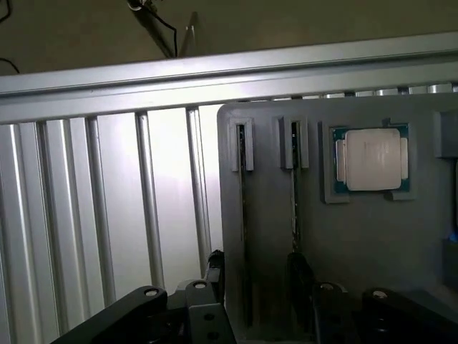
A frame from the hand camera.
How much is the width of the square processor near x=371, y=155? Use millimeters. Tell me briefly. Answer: The square processor near x=371, y=155: about 50 mm.
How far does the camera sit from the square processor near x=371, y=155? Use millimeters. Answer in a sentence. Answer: It's about 190 mm away.
